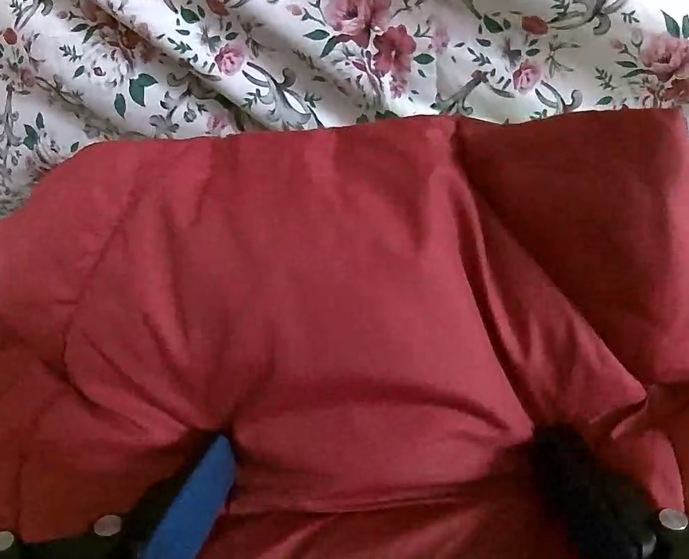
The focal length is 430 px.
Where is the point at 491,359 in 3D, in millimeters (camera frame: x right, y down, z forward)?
(36, 20, 100)

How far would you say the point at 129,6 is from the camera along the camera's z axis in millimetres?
161

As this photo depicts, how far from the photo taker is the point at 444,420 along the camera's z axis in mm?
97

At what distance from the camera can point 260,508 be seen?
98mm

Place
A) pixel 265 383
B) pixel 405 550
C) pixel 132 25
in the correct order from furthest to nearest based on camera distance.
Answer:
pixel 132 25 → pixel 265 383 → pixel 405 550

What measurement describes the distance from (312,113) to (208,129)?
5.8 cm

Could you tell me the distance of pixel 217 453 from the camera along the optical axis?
0.099 meters

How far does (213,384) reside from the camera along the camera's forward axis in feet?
0.359

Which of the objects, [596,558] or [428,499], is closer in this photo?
[596,558]

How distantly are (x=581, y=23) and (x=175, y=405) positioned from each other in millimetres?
213

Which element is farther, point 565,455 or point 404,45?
point 404,45

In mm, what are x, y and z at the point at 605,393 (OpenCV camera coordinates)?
(66, 28, 90)

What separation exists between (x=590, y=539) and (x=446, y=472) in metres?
0.040

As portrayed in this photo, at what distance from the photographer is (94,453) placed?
10.2cm

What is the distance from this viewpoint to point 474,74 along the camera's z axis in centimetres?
18.1

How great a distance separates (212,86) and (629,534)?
233 mm

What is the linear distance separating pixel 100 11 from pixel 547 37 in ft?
0.726

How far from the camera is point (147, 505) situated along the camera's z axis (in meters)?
0.074

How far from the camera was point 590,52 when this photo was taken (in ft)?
0.508

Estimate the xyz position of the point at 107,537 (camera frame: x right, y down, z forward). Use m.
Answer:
(-0.048, 0.048, 0.063)

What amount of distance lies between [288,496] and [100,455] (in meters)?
0.058

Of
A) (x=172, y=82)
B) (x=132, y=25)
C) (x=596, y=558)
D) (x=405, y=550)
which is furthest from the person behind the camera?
(x=172, y=82)

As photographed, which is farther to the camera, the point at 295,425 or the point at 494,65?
the point at 494,65
